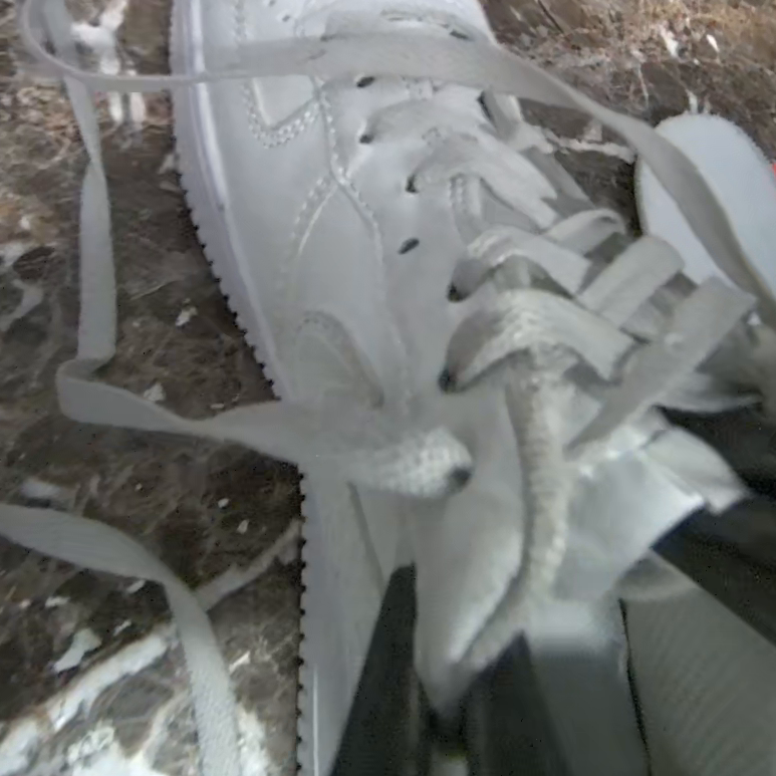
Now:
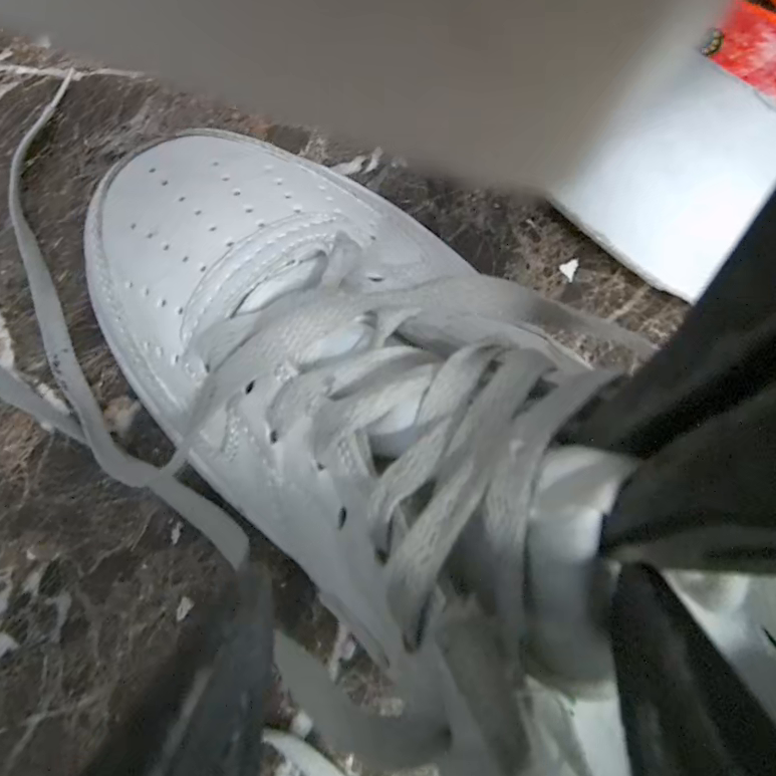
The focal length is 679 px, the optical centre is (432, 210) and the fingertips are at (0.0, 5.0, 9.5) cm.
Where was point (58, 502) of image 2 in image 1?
[83, 195]
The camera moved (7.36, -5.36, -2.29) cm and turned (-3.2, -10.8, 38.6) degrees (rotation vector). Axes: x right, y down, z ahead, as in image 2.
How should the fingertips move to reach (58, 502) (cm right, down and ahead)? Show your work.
Same point in image 1: (83, 195)
Lens distortion: small
Corrected for the turn = (83, 195) rotated by (3.2, 10.8, -38.6) degrees = (274, 327)
Parallax in x = 274 − 58 = 216 px
Pixels from centre = 274 − 432 = -158 px
Depth = (focal length × move right − pixels from centre × move ahead) / parallax = (679 × 7.36 − (-158) × (-2.29)) / 216 = (4997.44 − 361.82) / 216 = 4635.62 / 216 = 21.5 cm
Right of the camera ≈ -11.8 cm
Down from the camera ≈ 8.7 cm
From the fingertips = (right, down, depth) − fingertips = (-11.8, 8.7, 21.5) − (0.0, 5.0, 9.5) = (-11.8, 3.7, 12.0) cm
Between the fingers? no
